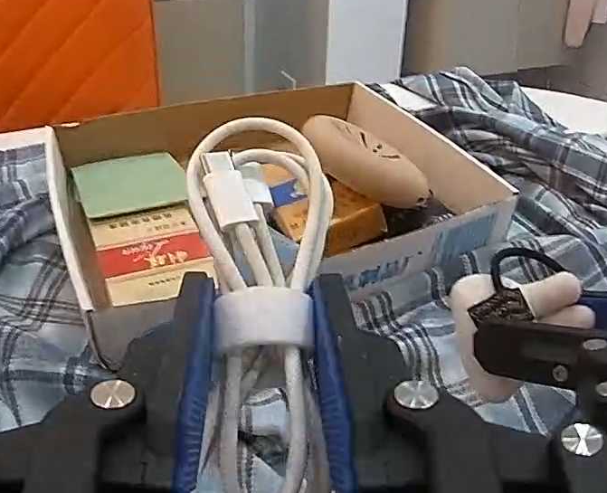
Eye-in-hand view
Looking through the camera, the vanity at (491, 3) is about 143.9 cm away.
From the look of it, the orange quilted chair at (9, 24) is 45.1 cm from the camera.
Comparing how far the spot at pixel (270, 333) and the spot at pixel (259, 450) are from the camera, the nearer is the spot at pixel (270, 333).
Along the optical axis, the spot at pixel (452, 202) is offset behind the spot at pixel (597, 463) by 28.6 cm.
The range from the camera to the spot at pixel (121, 385) is 8.2 cm.
